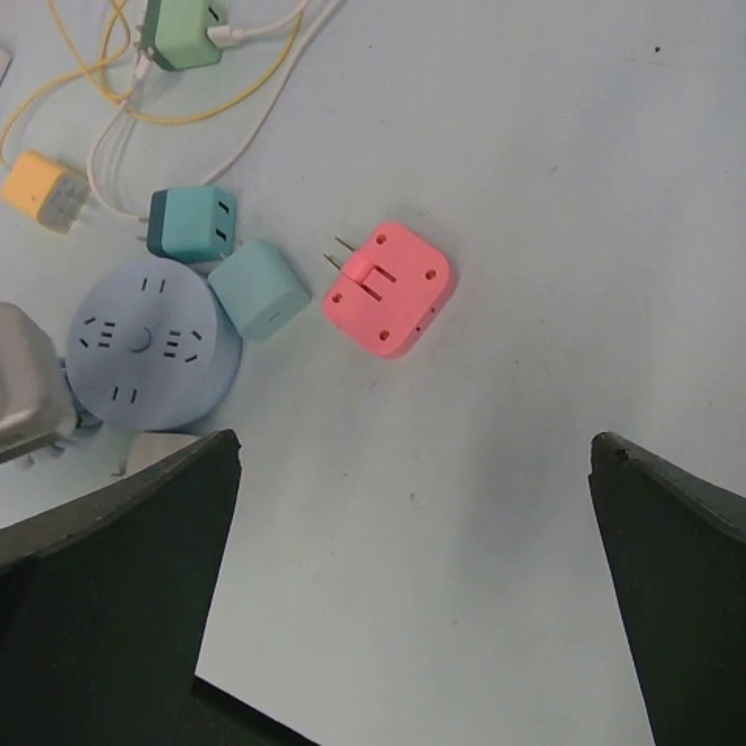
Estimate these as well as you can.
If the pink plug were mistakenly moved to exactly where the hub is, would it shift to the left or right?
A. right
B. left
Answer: B. left
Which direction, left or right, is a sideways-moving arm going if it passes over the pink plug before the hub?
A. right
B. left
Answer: B. left
